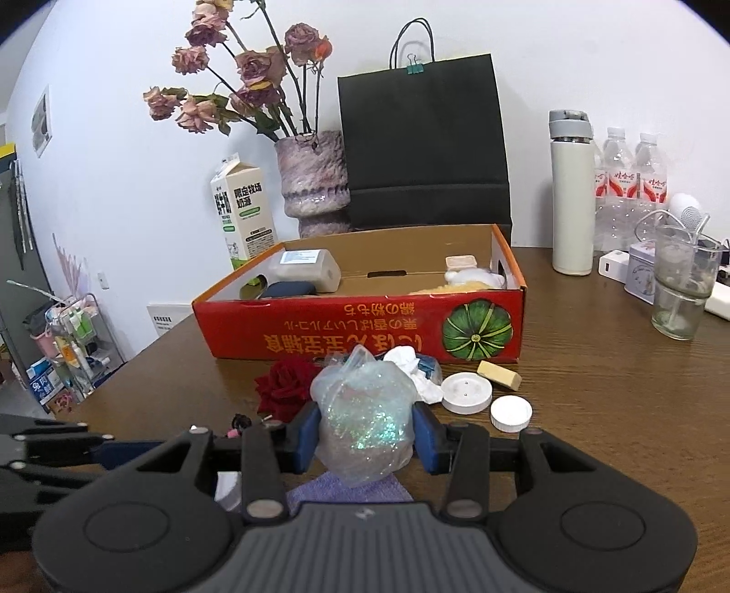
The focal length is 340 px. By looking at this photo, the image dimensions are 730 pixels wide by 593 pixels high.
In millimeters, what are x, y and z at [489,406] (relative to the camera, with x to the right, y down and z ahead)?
(91, 58, 236)

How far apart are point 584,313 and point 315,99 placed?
51.3 cm

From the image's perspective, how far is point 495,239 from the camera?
1.282 ft

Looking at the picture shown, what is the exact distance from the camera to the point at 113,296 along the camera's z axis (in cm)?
120.6

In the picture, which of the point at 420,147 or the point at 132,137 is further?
the point at 132,137

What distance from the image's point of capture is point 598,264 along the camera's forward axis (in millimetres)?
436

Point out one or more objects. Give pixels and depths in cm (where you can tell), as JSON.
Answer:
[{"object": "beige block", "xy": [500, 374], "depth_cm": 23.7}, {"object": "purple pouch", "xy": [347, 491]}, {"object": "red fabric rose", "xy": [285, 386], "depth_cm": 25.2}, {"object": "red open cardboard box", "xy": [356, 338]}]

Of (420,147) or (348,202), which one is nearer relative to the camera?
(420,147)

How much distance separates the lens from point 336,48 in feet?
1.55

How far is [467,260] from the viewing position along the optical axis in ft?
1.35

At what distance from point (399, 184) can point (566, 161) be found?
25.3 centimetres

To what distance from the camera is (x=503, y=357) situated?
27.0cm

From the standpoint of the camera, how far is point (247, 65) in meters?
0.36

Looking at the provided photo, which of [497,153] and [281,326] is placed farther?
[497,153]

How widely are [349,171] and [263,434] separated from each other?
1.634 feet

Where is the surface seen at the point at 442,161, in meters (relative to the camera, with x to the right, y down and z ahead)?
(0.112, -0.245, 0.447)

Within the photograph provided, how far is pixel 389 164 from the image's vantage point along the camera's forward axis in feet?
1.57

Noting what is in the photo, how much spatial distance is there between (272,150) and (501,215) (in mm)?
499
